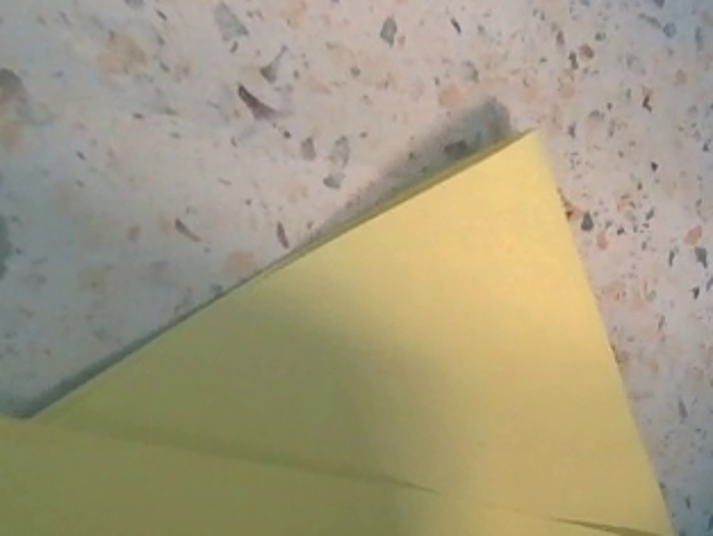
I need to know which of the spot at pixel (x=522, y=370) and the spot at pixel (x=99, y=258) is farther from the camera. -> The spot at pixel (x=522, y=370).
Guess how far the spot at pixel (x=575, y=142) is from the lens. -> Around 0.105 metres.
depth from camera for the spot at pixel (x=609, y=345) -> Around 0.104 metres.
